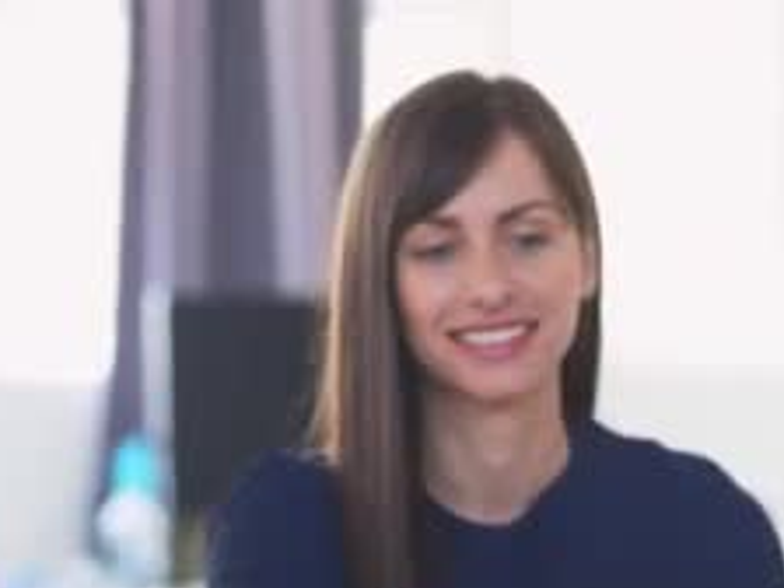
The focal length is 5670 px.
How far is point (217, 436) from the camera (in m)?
6.909
